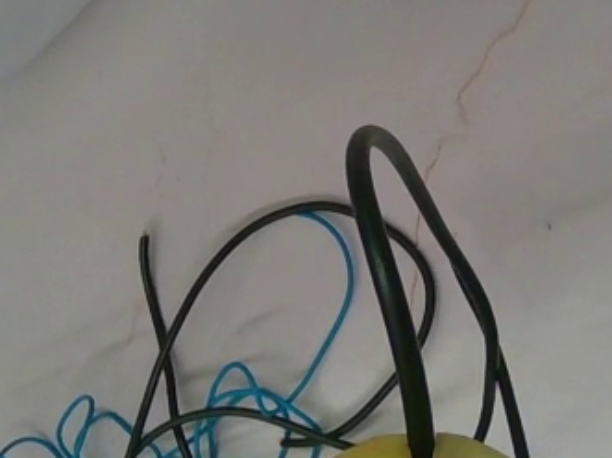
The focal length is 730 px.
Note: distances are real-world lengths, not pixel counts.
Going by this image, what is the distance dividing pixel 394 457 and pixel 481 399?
0.513 feet

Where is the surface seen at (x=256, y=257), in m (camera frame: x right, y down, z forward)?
(-0.016, 0.010, 0.258)

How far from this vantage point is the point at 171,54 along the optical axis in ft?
0.862

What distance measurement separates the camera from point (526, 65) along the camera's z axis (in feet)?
0.703

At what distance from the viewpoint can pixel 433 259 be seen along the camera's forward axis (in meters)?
0.233

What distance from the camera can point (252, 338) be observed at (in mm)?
262

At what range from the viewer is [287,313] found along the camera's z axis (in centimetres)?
25.5

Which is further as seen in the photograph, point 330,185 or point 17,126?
point 17,126

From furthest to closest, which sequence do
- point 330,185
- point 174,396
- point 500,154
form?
1. point 174,396
2. point 330,185
3. point 500,154

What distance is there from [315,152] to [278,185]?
1.8 cm

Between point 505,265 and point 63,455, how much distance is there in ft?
0.623

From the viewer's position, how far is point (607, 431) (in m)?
0.215

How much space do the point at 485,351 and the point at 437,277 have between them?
0.093 feet

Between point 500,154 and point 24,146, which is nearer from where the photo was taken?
point 500,154

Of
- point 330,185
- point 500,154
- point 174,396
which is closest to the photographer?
point 500,154

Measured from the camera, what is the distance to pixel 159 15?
0.263m

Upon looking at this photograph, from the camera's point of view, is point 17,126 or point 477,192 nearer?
point 477,192

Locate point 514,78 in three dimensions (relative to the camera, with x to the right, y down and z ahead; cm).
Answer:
(6.4, -4.6, 21.6)

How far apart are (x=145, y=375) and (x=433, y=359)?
11.1 centimetres

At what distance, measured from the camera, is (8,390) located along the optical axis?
30.8cm

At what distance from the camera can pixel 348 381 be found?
249 millimetres

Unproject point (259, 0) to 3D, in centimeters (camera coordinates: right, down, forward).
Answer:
(-1.5, -7.7, 24.7)

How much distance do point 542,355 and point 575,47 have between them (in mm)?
96
